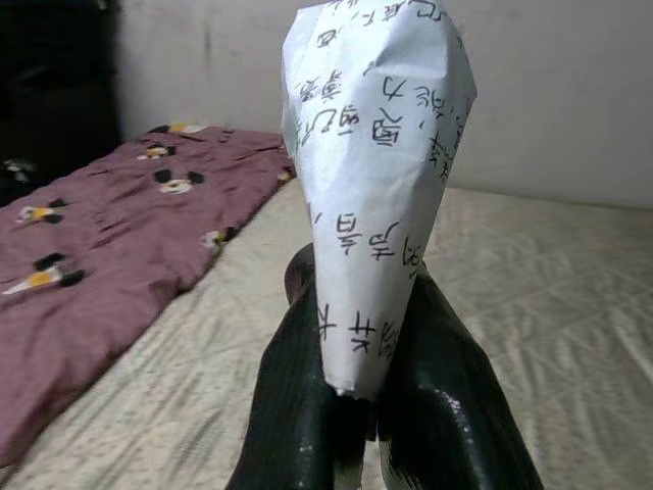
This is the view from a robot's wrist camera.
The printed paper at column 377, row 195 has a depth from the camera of 5.8 cm.
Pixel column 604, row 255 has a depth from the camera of 89.1 cm.
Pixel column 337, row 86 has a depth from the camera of 6.4 cm.
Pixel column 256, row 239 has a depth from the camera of 91.4 cm.
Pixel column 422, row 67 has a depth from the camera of 6.2 cm.
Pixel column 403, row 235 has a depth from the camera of 5.9 cm.
